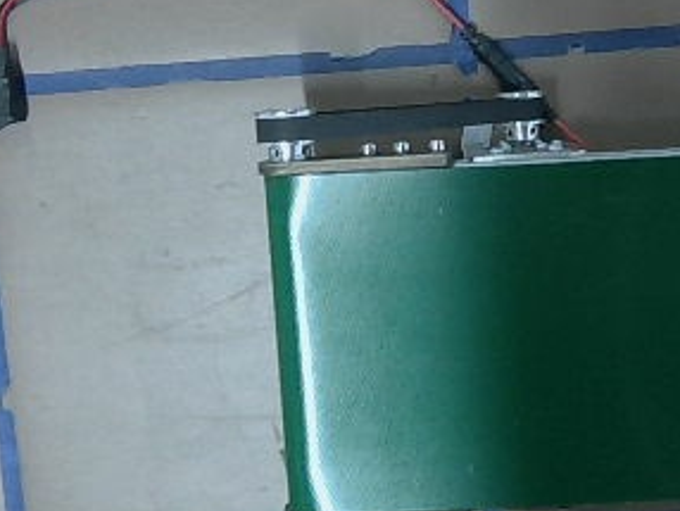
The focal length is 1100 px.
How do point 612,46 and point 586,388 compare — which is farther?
point 612,46

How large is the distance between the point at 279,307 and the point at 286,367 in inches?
1.02

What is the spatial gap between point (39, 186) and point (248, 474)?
17.5 cm

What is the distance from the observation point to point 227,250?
0.541 m

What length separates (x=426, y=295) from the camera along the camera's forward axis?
460mm

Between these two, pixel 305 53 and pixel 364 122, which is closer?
pixel 364 122

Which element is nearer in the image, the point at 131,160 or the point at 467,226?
the point at 467,226

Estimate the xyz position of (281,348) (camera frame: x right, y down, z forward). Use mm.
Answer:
(-24, 39, 474)

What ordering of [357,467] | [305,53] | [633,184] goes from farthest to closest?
[305,53]
[357,467]
[633,184]

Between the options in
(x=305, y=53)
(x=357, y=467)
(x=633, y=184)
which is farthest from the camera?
(x=305, y=53)

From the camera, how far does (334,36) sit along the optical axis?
0.517 metres

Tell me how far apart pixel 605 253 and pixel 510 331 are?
0.051 meters

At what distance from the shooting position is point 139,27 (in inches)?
20.64

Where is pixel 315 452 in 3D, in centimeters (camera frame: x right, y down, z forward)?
(-1.0, 8.4, 47.6)

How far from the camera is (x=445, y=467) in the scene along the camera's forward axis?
0.472 meters

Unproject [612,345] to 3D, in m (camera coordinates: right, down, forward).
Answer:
(0.114, 0.038, 0.456)

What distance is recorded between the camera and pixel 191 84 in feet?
1.730

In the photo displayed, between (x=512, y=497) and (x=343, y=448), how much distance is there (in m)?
0.075

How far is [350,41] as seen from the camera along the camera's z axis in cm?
51.6

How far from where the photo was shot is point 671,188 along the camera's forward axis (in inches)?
17.43

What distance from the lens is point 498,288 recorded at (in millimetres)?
456

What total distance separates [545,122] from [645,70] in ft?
0.205
